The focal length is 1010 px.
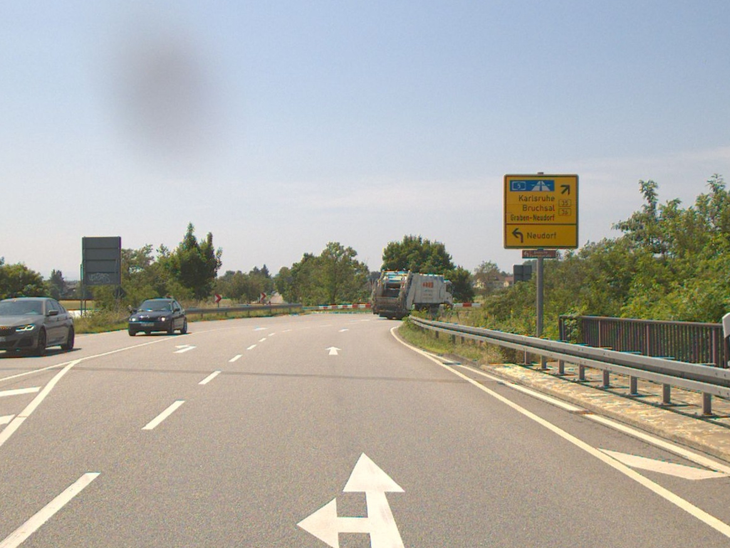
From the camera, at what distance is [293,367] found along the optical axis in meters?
21.6

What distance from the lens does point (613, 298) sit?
102 feet

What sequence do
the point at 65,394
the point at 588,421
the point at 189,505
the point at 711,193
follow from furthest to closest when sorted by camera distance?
the point at 711,193, the point at 65,394, the point at 588,421, the point at 189,505

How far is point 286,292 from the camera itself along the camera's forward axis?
250 ft

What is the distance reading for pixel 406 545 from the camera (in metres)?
6.20

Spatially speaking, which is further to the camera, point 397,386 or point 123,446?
point 397,386

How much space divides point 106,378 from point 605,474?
11601 mm

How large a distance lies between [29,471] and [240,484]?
1.91 m

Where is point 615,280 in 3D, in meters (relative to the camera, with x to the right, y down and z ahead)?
(7.71, 0.19, 31.32)

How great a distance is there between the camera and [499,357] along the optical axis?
22.6m

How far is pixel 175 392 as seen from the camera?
51.1 feet

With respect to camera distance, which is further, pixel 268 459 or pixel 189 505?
pixel 268 459

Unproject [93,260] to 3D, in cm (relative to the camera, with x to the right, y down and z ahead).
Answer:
(-1424, -68, 5292)

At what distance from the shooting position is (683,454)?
9954mm

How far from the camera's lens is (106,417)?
40.3 ft

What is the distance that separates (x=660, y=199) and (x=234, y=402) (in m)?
21.7

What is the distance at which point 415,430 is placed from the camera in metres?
11.4

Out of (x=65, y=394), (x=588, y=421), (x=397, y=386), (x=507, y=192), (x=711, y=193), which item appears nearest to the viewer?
(x=588, y=421)

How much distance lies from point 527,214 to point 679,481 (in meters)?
16.4

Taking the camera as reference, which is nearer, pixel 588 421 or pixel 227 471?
pixel 227 471

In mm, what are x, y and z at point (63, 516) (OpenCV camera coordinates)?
(-2071, 1589, 6896)

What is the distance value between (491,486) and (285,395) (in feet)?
24.6

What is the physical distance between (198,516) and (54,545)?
110 cm
